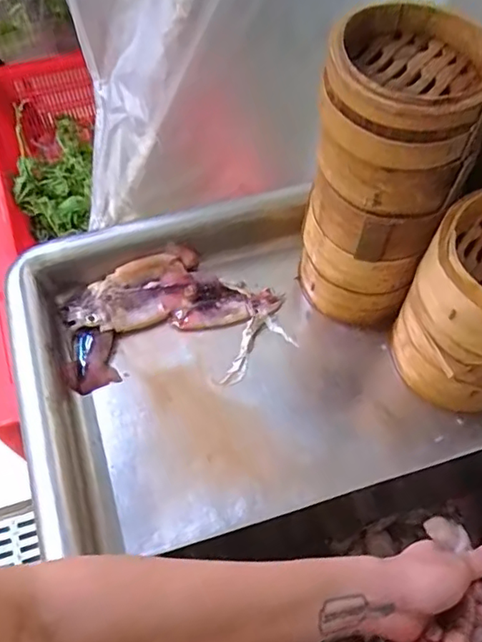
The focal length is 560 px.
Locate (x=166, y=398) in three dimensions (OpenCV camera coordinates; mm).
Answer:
(-84, 88, 623)

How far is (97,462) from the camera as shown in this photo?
57.9cm

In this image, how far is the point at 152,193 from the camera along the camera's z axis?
0.675 m

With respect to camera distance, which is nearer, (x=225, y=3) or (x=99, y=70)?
(x=225, y=3)

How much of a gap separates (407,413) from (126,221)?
0.405m

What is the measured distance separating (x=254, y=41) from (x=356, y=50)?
5.14 inches

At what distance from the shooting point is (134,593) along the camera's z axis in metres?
0.324

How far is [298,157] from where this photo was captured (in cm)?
70.8

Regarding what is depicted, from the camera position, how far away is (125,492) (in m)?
0.570

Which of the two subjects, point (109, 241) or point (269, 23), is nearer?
point (269, 23)

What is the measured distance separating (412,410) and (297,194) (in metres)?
0.292

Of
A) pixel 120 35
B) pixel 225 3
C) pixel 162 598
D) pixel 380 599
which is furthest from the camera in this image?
pixel 120 35

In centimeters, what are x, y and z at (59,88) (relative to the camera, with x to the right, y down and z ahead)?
(-34.1, -43.7, 108.9)

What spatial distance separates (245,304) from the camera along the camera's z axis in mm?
677

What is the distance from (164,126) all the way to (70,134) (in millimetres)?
463

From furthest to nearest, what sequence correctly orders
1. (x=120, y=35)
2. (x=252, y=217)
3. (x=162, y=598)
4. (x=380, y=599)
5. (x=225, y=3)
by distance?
(x=252, y=217)
(x=120, y=35)
(x=225, y=3)
(x=380, y=599)
(x=162, y=598)

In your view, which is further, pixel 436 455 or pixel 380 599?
pixel 436 455

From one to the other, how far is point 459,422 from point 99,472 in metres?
0.394

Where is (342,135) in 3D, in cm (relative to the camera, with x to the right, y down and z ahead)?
(8.7, -15.8, 48.4)

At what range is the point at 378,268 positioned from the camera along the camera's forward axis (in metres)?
0.589

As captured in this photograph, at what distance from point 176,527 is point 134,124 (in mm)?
427

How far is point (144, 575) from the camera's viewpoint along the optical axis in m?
0.333

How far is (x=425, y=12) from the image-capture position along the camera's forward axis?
49.8cm
